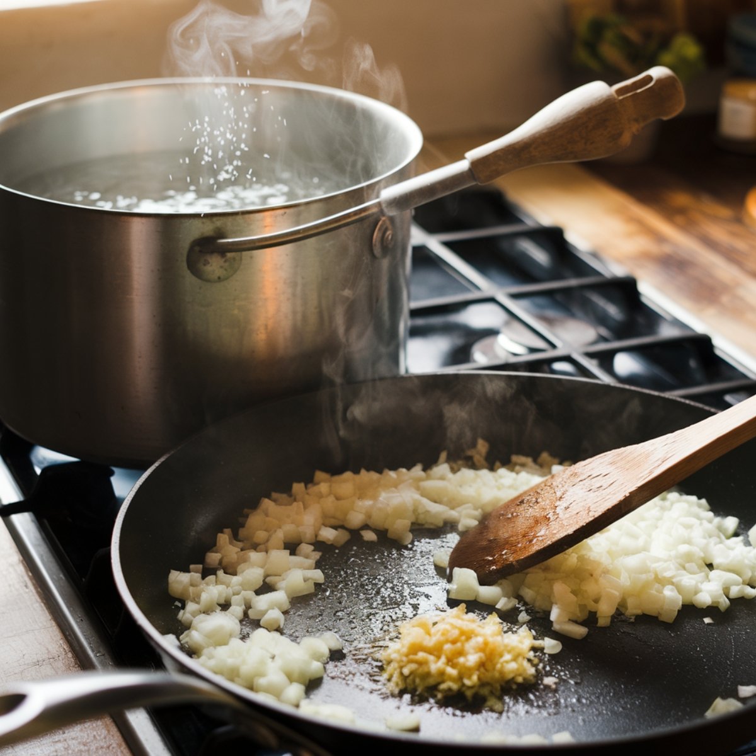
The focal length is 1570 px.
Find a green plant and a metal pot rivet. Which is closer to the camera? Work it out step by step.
Green plant: pixel (634, 48), depth ≈ 123.1 cm
Metal pot rivet: pixel (211, 264), depth ≈ 73.3 cm
Depths: 73.3 < 123.1
Closer: metal pot rivet
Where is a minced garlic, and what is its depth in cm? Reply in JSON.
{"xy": [458, 657], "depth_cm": 68.1}
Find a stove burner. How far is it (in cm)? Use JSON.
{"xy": [530, 339], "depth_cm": 95.3}
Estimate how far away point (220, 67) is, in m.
0.923
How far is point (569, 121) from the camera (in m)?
0.755
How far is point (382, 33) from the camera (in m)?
1.270
